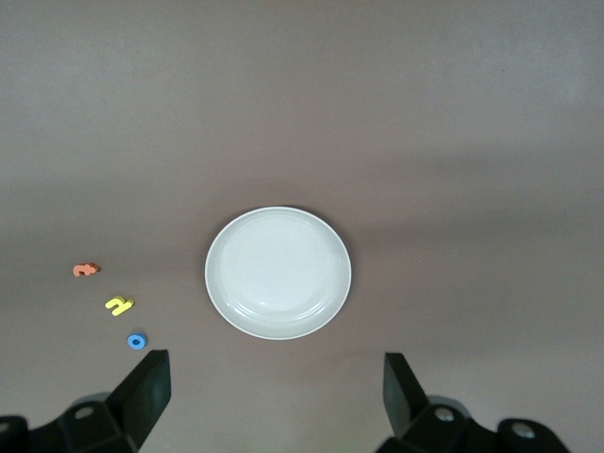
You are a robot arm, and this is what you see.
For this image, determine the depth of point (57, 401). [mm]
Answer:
The depth is 580 millimeters.
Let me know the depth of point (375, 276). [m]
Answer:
Roughly 0.522 meters.
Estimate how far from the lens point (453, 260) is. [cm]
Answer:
Depth: 51.7 centimeters.
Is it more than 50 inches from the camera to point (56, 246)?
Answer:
no
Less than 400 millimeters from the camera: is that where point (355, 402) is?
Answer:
no
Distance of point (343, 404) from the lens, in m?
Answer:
Approximately 0.593 meters.
